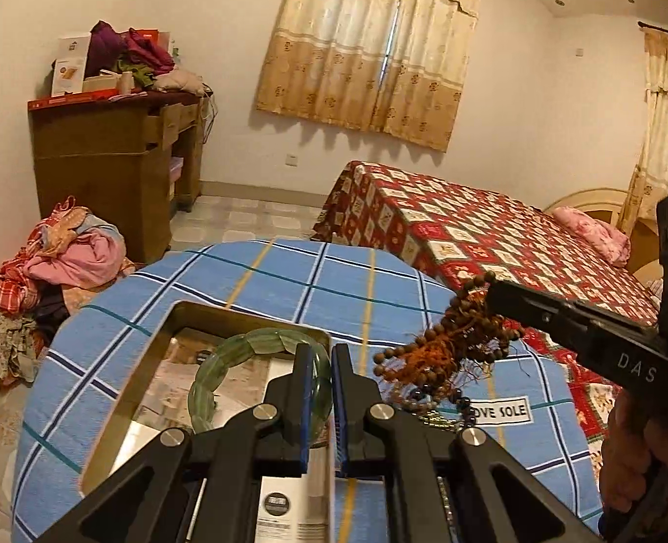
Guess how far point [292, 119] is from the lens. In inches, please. 76.0 inches
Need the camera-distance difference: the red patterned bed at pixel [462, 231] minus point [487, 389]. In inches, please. 18.8 inches
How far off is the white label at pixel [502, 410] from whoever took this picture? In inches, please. 10.5 inches
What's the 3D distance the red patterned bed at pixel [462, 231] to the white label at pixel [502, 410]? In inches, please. 23.2 inches
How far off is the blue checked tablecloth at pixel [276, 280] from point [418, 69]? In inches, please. 84.6 inches
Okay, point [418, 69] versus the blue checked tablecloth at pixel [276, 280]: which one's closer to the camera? The blue checked tablecloth at pixel [276, 280]
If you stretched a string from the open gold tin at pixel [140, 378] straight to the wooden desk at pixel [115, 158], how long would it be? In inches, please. 40.4 inches
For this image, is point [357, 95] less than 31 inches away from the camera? No
